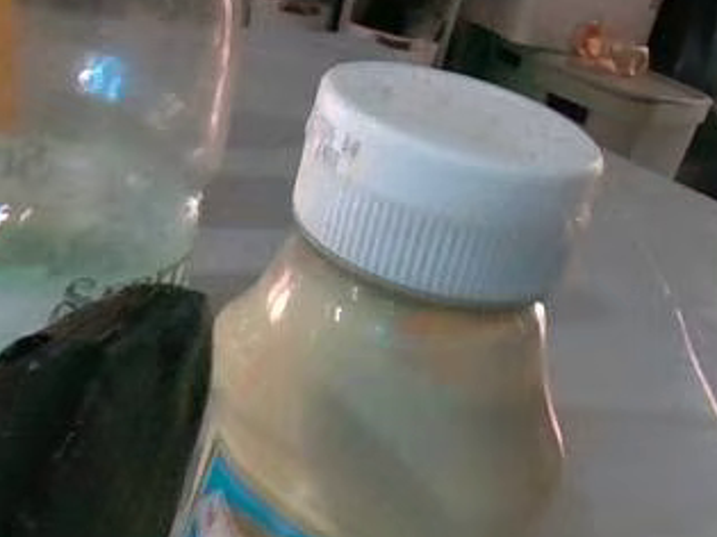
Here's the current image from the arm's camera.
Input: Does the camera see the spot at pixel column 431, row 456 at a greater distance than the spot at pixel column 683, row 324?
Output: No.
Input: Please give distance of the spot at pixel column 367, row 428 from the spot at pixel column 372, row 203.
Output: 30 millimeters.
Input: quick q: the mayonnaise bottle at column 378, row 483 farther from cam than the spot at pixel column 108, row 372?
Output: Yes.
